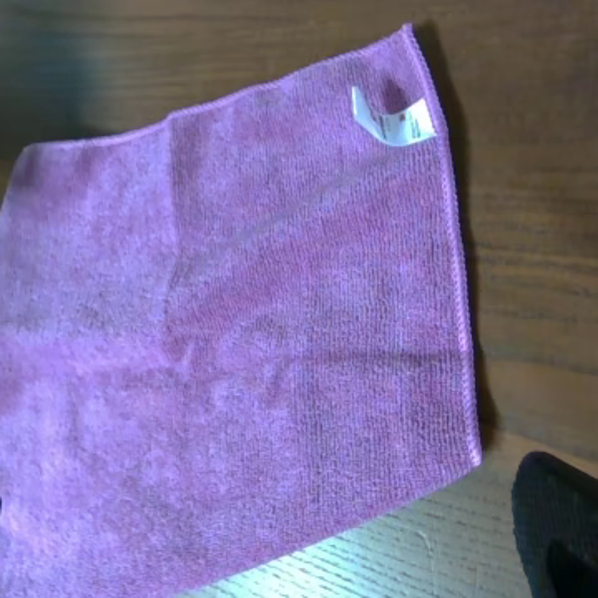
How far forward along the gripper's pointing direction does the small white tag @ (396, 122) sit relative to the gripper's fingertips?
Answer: 6.5 inches.
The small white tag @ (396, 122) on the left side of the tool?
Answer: No.
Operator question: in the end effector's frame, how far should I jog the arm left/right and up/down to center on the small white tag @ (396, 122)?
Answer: 2.4 inches to the right / 1.7 inches up.
